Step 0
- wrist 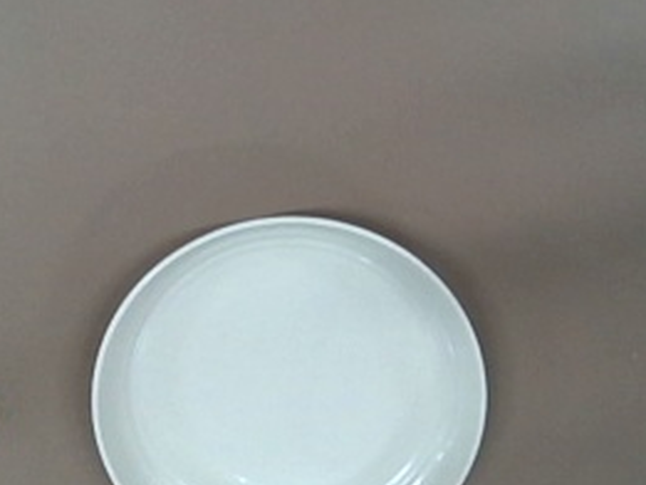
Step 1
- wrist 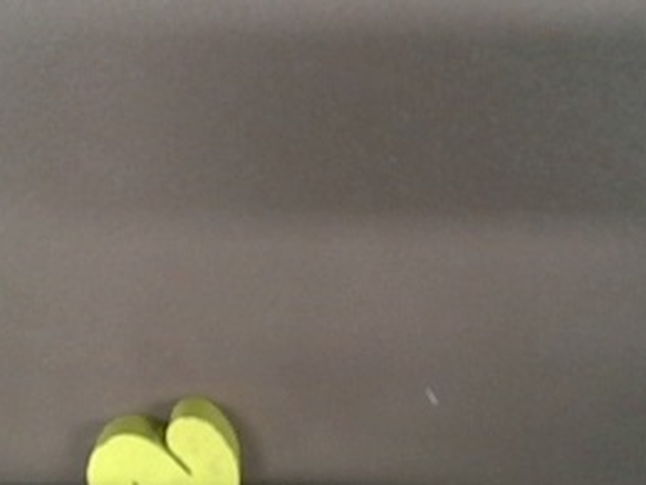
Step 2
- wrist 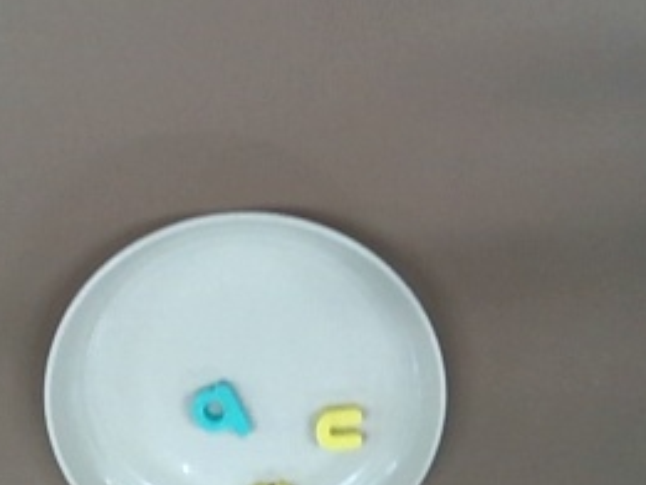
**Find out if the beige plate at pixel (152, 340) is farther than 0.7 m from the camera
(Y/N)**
N

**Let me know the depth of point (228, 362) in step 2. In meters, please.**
0.488

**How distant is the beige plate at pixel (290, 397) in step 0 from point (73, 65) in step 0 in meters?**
0.202

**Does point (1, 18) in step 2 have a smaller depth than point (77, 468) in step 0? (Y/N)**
Y

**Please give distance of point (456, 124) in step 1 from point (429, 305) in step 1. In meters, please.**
0.030

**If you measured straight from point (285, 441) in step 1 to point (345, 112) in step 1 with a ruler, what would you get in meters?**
0.056

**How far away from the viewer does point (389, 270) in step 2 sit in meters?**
0.460

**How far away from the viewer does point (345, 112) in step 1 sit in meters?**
0.146

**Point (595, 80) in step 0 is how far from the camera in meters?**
0.473

